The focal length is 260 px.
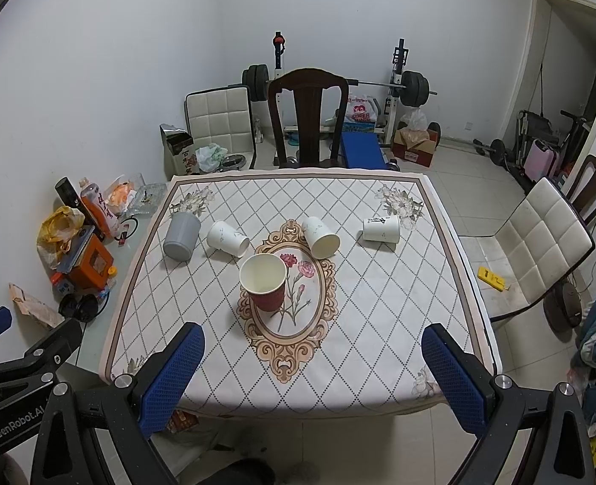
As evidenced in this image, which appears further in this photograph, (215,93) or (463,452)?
(215,93)

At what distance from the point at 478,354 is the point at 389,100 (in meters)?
2.234

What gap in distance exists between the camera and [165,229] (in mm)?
710

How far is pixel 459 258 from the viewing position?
600 mm

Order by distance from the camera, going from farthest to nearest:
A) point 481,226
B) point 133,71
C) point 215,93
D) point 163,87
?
point 481,226 → point 215,93 → point 163,87 → point 133,71

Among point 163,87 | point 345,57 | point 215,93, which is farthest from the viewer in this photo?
point 345,57

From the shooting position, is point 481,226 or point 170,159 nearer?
point 170,159

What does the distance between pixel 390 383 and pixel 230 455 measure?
2.813 feet

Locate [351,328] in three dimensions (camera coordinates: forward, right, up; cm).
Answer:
(50.6, 10.8, -17.4)

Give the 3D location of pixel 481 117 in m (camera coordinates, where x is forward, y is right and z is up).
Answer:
(2.147, 2.014, 1.420)

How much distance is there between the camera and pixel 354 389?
16.71 inches

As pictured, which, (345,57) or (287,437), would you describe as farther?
(345,57)

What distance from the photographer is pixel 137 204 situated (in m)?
0.779

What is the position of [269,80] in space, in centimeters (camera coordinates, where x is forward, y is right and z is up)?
(191.7, -26.1, 137.2)

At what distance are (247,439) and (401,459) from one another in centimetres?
67.3

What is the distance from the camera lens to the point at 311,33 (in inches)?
67.16

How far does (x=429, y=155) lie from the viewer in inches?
80.18

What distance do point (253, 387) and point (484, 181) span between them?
2633 mm

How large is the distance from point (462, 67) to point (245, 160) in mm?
2295

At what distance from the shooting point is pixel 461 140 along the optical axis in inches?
94.72

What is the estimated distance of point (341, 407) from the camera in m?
0.408

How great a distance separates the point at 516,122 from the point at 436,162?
1.326 meters

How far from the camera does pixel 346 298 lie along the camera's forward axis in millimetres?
551
